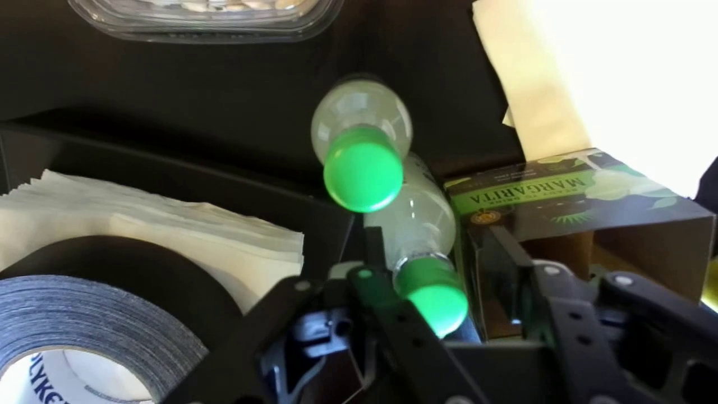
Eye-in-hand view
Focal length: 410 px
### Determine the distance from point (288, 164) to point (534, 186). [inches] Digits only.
6.6

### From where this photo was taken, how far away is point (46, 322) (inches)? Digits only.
7.5

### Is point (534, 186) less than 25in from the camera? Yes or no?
yes

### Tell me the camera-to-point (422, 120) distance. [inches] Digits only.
11.4

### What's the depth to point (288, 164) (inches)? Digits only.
11.8

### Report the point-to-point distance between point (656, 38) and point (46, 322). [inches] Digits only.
15.0

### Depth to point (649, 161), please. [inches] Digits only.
11.7

